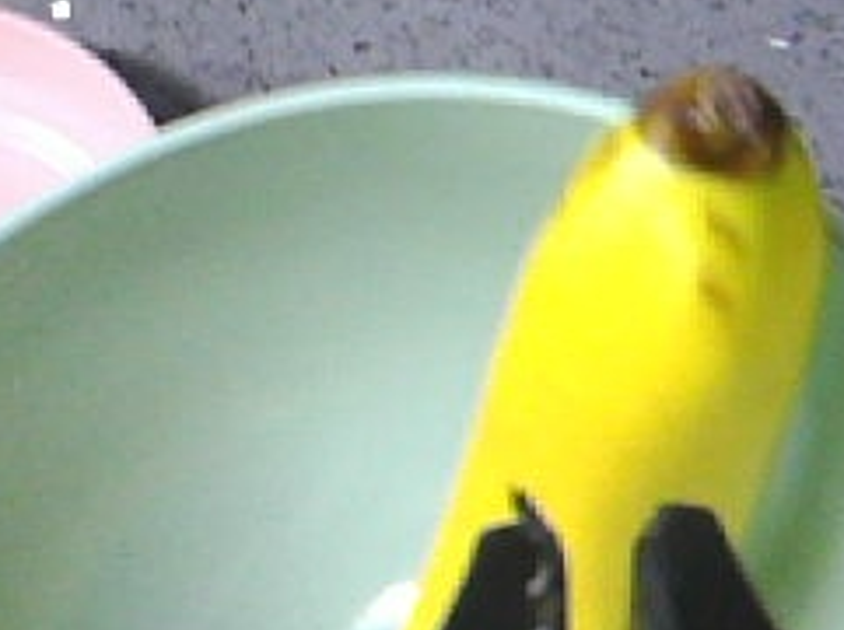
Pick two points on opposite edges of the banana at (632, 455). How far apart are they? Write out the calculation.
True size ≈ 3.9 cm
Opposite edges: (481, 399), (753, 501)
Size in pixels = √((753 - 481)² + (501 - 399)²) = 290 px
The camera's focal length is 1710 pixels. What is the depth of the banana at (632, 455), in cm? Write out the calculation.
Depth = focal length × true size / size in pixels = 1710 × 3.9 / 290 = 23.0 cm
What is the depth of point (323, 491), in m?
0.299
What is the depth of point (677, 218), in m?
0.203
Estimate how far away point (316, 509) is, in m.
0.300
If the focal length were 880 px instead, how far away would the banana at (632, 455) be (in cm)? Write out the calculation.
Depth = focal length × true size / size in pixels = 880 × 3.9 / 290 = 11.8 cm
